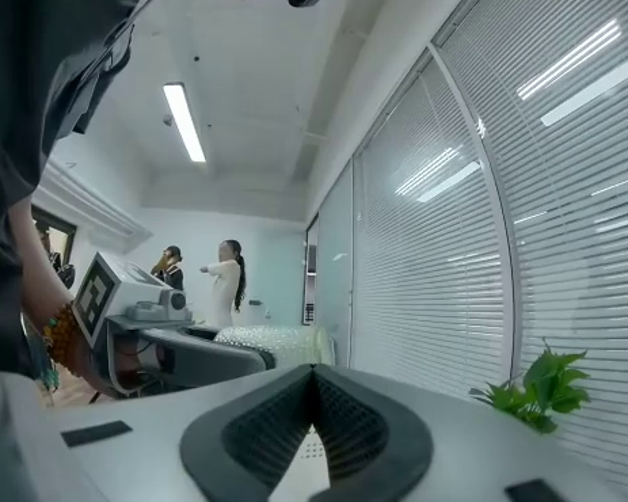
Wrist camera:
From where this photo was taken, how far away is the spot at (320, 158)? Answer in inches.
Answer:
119.6 in
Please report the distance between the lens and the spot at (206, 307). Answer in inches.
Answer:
118.6 in
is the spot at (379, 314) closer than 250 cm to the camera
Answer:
yes
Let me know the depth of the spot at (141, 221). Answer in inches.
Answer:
121.8 in
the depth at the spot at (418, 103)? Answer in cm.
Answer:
91.4 cm
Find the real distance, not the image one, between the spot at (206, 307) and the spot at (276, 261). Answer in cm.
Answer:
137.6 cm
